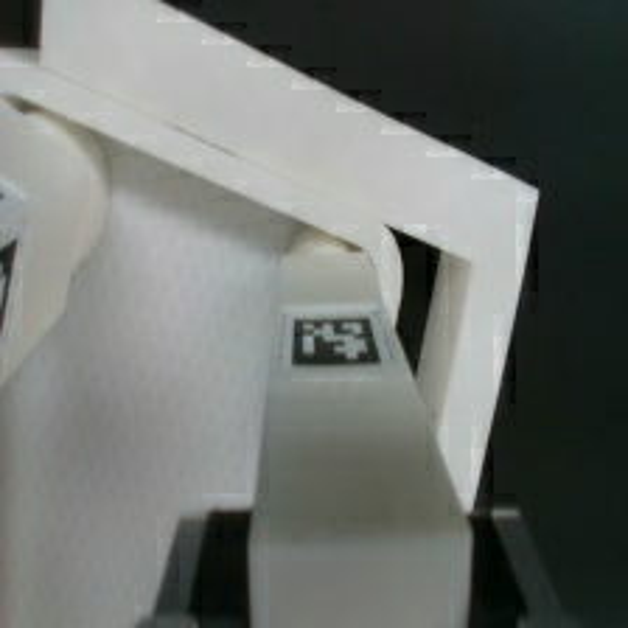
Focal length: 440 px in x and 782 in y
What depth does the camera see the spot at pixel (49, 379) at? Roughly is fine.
Its depth is about 186 mm.
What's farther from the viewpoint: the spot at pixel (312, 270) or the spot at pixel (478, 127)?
The spot at pixel (478, 127) is the farther one.
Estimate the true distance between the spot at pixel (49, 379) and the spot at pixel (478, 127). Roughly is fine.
Close to 189 mm.
